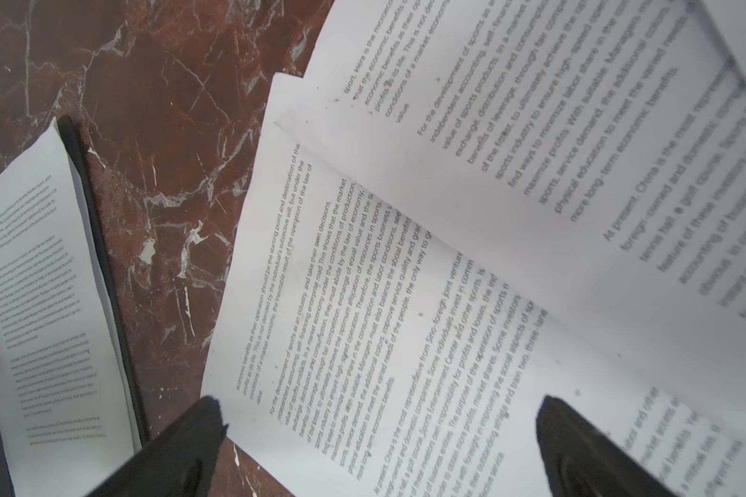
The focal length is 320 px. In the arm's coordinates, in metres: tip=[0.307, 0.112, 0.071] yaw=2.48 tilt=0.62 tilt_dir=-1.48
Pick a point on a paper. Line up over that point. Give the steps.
Paper: at (531, 100)
Where the gripper would land: (430, 339)
Error right in the picture: about 0.041 m
Error up in the picture: about 0.097 m
Picture right, in the arm's axes = (cos(yaw), sin(yaw)) = (cos(2.48), sin(2.48)) = (-0.789, 0.614)
Picture up, in the arm's axes = (-sin(yaw), cos(yaw)) = (-0.614, -0.789)
Move = error right * picture right + error up * picture up = 0.041 * (-0.789, 0.614) + 0.097 * (-0.614, -0.789) = (-0.092, -0.051) m
Target = tip + move = (0.307, 0.112) + (-0.092, -0.051) = (0.215, 0.061) m
Length of the move = sqrt((-0.092)^2 + (-0.051)^2) = 0.105 m
Lined up before the move (within 0.02 m)? 0.105 >= 0.02, so no
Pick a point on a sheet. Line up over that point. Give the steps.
Sheet: at (385, 365)
Where the gripper would land: (430, 339)
Error right in the picture: about -0.023 m
Error up in the picture: about -0.016 m
Picture right, in the arm's axes = (cos(yaw), sin(yaw)) = (cos(2.48), sin(2.48)) = (-0.789, 0.614)
Picture up, in the arm's axes = (-sin(yaw), cos(yaw)) = (-0.614, -0.789)
Move = error right * picture right + error up * picture up = -0.023 * (-0.789, 0.614) + (-0.016) * (-0.614, -0.789) = (0.028, -0.001) m
Target = tip + move = (0.307, 0.112) + (0.028, -0.001) = (0.335, 0.111) m
Length of the move = sqrt(0.028^2 + (-0.001)^2) = 0.028 m
Lined up before the move (within 0.02 m)? 0.028 >= 0.02, so no
